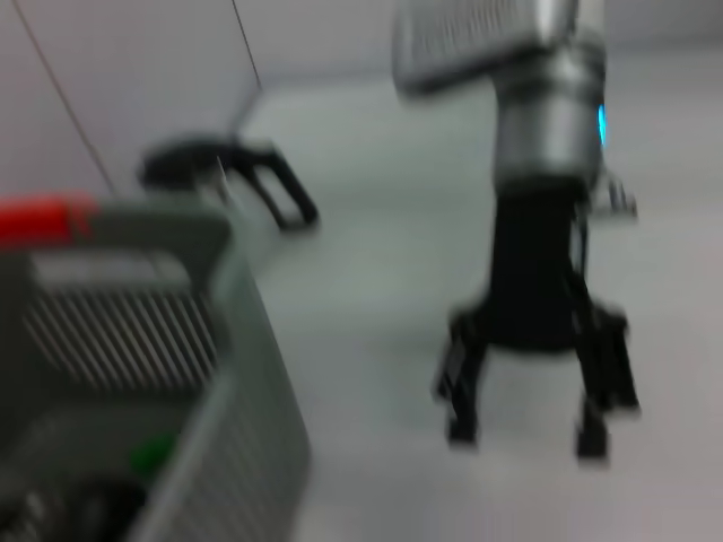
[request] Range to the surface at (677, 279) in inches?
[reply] About 20 in
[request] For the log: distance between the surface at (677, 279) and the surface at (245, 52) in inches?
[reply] About 24 in
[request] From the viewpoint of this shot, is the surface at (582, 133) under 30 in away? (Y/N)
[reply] Y
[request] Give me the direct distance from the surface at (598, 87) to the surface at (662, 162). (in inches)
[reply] About 11 in
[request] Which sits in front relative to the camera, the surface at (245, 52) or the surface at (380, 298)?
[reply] The surface at (380, 298)
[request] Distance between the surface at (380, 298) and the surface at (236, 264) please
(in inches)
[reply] About 10 in
